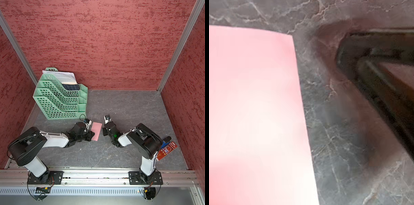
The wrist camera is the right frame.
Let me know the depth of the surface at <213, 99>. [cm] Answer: The surface at <213, 99> sits about 10.1cm away.
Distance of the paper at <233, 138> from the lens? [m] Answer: That's 0.102m.
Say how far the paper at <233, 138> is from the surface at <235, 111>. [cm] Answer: About 1.3cm, straight-line.
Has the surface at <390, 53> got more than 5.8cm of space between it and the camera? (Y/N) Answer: Y
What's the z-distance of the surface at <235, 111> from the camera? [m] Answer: Estimated at 0.107m.
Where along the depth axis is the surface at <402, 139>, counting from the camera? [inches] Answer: 5.2in.
